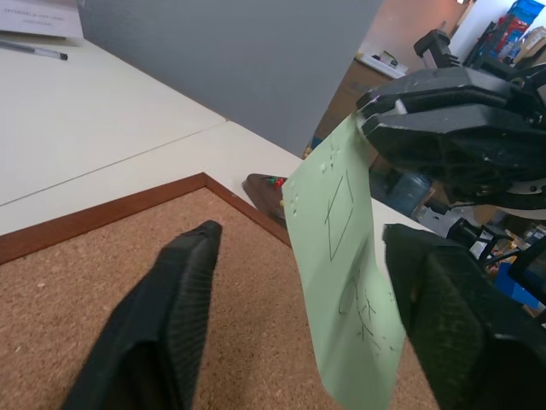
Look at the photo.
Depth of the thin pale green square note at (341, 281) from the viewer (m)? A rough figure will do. Roughly 0.11 meters
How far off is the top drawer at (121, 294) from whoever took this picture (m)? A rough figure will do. I'd need a view that shows the top drawer, and this one doesn't.
